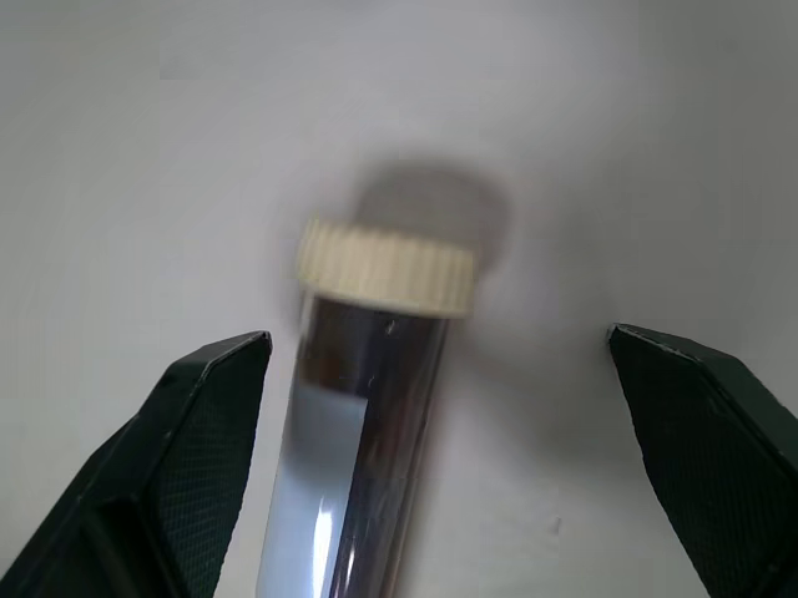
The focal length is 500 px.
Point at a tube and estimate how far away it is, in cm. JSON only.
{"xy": [380, 305], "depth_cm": 8.5}
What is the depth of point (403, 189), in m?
0.106
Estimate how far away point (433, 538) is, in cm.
10.7
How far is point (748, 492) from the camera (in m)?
0.062
